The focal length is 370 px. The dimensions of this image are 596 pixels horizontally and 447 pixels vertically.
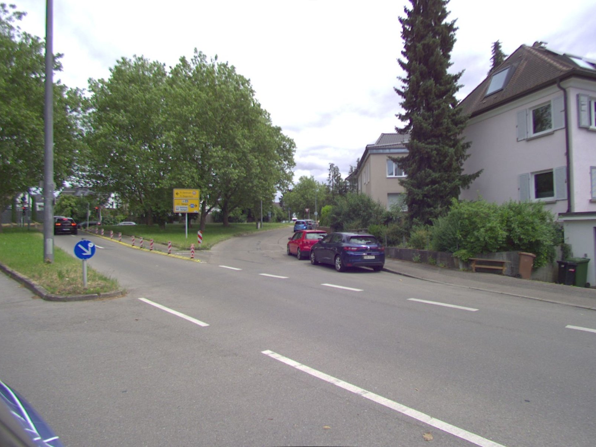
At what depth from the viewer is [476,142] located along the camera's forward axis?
18.8 meters

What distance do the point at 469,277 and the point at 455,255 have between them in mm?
1563

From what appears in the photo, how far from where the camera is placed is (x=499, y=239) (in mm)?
12356

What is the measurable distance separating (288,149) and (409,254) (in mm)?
44117

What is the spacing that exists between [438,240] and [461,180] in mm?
3191

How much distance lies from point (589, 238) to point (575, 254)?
758 millimetres

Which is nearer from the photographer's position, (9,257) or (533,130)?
(9,257)

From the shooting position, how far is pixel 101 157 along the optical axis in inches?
1686

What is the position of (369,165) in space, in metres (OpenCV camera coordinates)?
(6.09, -4.76, 31.34)

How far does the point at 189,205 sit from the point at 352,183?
879 inches

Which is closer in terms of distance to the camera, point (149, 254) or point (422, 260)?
point (422, 260)

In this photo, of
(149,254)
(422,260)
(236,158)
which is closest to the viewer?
(422,260)

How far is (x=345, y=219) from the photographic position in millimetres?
23367

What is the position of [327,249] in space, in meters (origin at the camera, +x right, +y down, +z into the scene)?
(1.18, 0.97, 14.42)

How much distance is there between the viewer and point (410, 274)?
12720mm

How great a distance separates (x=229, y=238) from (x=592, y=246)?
2951 cm

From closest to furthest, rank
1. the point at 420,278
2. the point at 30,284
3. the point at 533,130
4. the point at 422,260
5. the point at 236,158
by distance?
the point at 30,284
the point at 420,278
the point at 422,260
the point at 533,130
the point at 236,158

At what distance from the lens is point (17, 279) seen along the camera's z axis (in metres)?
9.55

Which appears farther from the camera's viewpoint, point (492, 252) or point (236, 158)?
point (236, 158)

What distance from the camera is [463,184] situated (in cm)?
1778

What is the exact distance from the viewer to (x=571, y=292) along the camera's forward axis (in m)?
8.76

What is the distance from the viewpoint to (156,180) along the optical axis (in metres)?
35.5

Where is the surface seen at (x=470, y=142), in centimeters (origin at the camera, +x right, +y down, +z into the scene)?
(860, -395, 1815)
